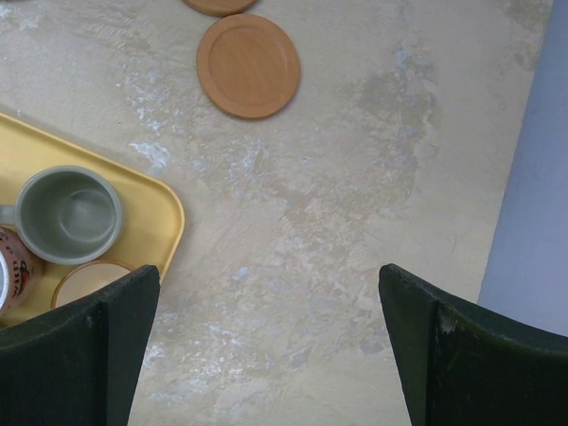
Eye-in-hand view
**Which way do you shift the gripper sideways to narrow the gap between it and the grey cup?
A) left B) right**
A) left

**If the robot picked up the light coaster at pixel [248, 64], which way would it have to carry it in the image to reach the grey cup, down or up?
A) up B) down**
B) down

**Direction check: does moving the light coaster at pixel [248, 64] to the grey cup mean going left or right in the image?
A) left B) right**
A) left

